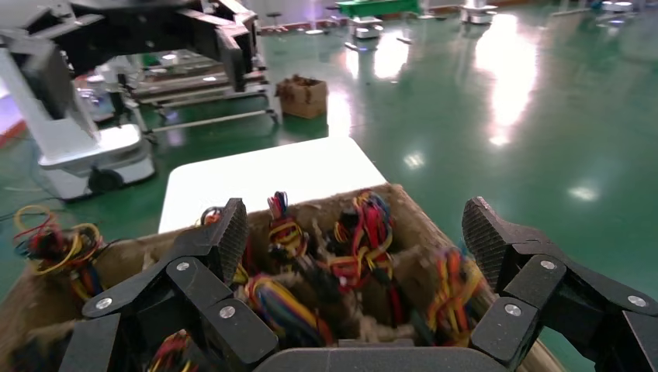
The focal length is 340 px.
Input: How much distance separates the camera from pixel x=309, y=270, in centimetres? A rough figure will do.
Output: 31 cm.
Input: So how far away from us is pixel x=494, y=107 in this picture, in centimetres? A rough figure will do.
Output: 315 cm.
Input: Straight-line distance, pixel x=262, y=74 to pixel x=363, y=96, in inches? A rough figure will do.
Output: 46 in.
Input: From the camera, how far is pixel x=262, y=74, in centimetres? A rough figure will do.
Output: 279 cm.
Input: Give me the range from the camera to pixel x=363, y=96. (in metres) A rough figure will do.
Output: 3.55 m.
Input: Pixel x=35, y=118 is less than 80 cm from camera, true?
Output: No.
